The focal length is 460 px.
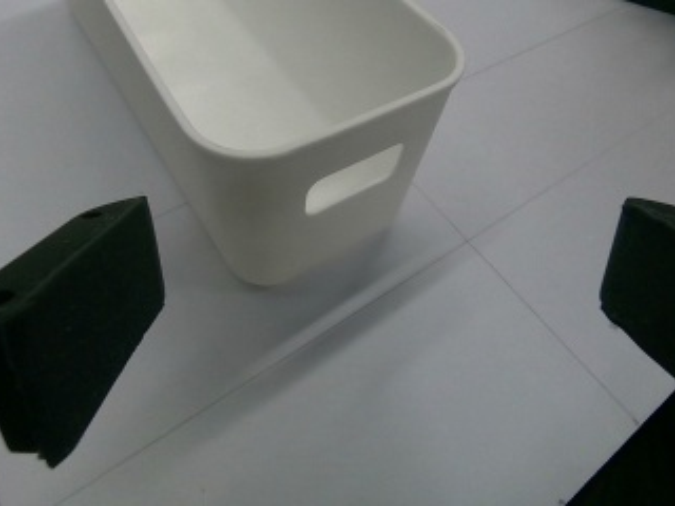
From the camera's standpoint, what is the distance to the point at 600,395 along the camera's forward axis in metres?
0.193

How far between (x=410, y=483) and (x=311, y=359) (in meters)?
0.061

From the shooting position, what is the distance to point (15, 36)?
278 millimetres

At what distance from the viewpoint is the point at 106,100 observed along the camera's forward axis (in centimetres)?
25.7

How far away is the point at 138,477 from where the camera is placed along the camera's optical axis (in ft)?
0.541

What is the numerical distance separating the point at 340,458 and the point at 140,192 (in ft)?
0.509

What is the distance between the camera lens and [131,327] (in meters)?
0.083

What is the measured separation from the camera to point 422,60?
17.1cm

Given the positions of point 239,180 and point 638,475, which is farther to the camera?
point 638,475

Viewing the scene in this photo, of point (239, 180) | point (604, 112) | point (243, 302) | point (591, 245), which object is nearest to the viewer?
point (239, 180)

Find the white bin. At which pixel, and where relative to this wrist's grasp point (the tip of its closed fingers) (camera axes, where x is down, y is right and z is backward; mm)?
[275,127], offset (-65, -43, -148)

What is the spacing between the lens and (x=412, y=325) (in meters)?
0.203

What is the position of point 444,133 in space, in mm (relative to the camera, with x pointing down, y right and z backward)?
(-69, 62, -265)

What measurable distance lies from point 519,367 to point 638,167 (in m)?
0.156

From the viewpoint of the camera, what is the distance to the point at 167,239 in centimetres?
21.5

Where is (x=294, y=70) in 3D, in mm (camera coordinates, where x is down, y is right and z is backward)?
(-107, -25, -269)

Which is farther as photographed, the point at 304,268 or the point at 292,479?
the point at 304,268

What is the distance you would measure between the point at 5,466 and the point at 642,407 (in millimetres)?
250
